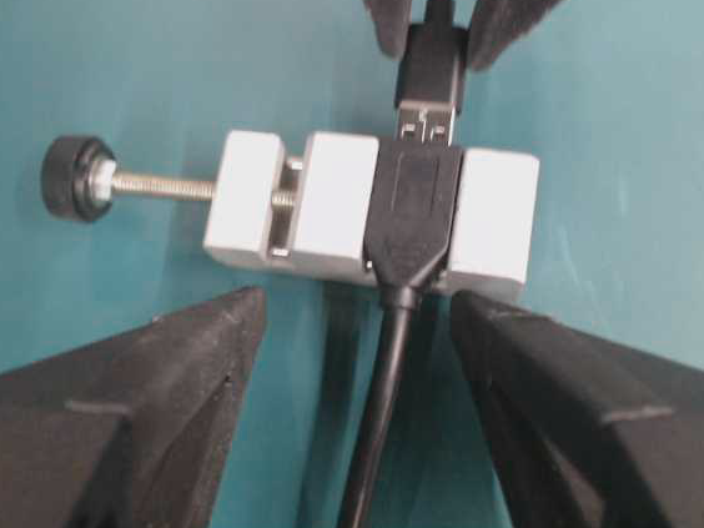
nearer the camera, point (187, 398) or the white block @ (328, 211): point (187, 398)
point (581, 277) camera range: 16.6 centimeters
camera distance point (348, 336) minus point (695, 518): 8.1 centimeters
point (645, 416) depth estimate: 9.0 centimeters
point (331, 45) depth from viewpoint: 19.1 centimeters
distance camera to point (46, 172): 15.8 centimeters
Distance (the white block @ (328, 211), point (187, 398)): 4.7 centimeters
point-to-point distance point (645, 416)–point (581, 277): 7.8 centimeters
